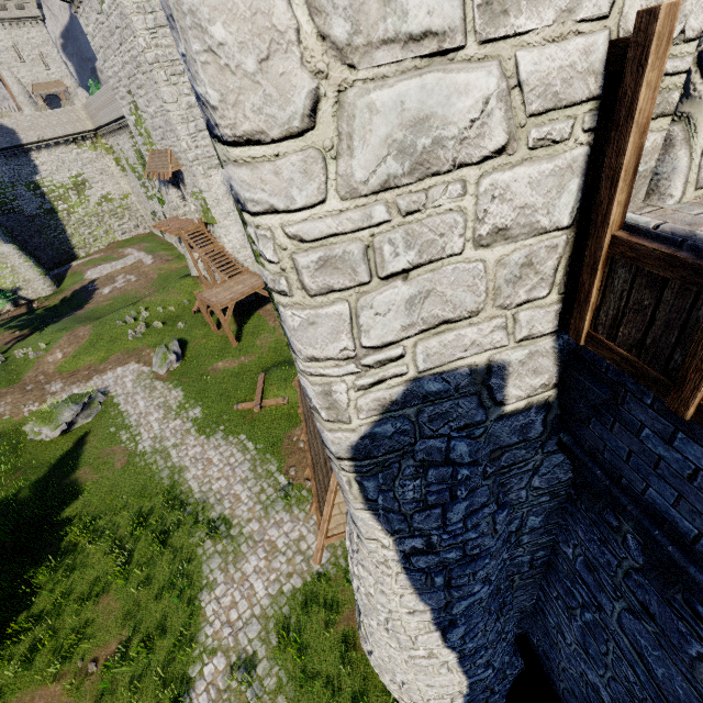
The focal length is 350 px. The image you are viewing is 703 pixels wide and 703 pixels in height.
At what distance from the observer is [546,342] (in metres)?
3.48

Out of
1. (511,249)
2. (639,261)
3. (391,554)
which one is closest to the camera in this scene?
(639,261)

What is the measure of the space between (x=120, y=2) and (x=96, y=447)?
76.8 ft

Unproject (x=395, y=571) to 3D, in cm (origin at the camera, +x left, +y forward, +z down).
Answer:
(-67, 526, 329)

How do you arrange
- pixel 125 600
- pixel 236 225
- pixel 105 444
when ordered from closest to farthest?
pixel 125 600, pixel 105 444, pixel 236 225

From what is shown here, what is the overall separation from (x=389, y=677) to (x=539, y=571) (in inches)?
173

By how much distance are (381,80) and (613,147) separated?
1.58 metres

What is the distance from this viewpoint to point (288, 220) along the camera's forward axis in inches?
92.1

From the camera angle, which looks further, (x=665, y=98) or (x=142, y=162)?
(x=142, y=162)

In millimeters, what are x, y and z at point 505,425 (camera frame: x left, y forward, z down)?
(-1794, 4086, 862)

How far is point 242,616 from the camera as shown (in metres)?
10.9

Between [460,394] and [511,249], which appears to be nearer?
[511,249]

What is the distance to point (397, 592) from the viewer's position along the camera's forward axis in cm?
545

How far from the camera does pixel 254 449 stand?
1616 cm

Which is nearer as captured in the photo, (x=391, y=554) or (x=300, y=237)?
(x=300, y=237)

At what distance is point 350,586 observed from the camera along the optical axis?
35.4ft

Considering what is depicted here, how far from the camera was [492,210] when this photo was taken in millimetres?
2596

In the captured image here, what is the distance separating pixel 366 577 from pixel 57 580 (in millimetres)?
13975

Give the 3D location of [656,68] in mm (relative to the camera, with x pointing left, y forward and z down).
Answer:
(-1722, 1985, -1598)

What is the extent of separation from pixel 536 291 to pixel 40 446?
82.8ft

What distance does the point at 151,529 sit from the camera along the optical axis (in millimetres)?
13867

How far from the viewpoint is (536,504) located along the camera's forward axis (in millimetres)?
5367

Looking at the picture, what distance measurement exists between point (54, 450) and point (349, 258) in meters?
23.3
